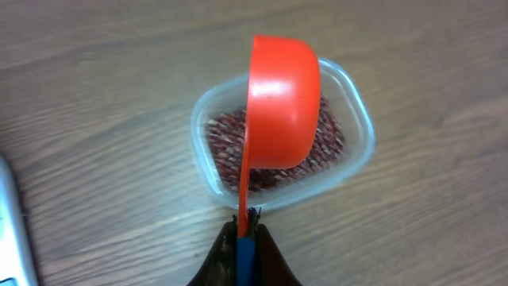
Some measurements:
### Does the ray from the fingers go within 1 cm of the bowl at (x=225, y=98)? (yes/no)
No

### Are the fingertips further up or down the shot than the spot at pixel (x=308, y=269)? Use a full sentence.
In the shot, the fingertips appear further up.

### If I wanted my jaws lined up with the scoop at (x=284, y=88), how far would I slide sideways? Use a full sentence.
For the fingers to line up with the scoop at (x=284, y=88), the hand should shift 1.2 cm right.

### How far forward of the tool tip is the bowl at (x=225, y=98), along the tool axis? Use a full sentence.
The gripper's remaining advance to be level with the bowl at (x=225, y=98) is 16.1 cm.

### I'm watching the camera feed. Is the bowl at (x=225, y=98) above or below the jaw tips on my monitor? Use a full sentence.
The bowl at (x=225, y=98) appears above the jaw tips in the image.

